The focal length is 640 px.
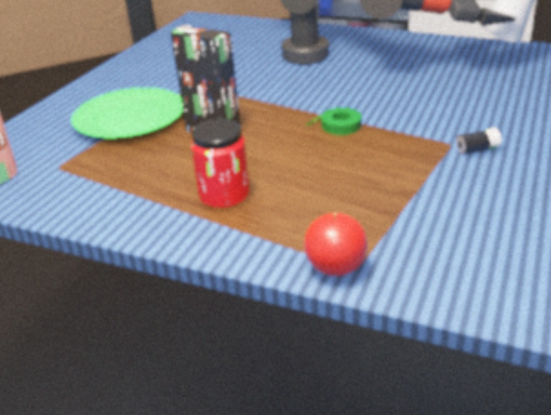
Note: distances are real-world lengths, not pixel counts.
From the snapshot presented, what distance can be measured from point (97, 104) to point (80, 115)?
1.97 inches

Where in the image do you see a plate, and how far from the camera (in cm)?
(128, 111), 119.3 cm

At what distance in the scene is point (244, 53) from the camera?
1.414 m

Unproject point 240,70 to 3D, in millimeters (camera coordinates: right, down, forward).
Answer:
(-73, -291, 1338)

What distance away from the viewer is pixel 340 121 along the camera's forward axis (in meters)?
1.078

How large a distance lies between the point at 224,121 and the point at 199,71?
0.559ft

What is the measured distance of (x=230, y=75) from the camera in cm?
103.2

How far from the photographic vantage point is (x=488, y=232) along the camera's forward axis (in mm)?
836

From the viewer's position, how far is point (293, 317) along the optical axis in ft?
6.087

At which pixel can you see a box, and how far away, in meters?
(206, 75), 1.030 meters

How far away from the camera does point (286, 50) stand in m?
1.337

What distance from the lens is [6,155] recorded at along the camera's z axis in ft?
3.293

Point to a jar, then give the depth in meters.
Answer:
(220,162), 0.873 meters

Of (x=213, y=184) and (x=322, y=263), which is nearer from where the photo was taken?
(x=322, y=263)

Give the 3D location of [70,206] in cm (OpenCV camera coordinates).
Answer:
(-30.0, -0.3, 95.3)

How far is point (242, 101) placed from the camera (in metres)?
1.211

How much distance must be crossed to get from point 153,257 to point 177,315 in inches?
42.95

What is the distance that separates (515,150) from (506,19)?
303 mm
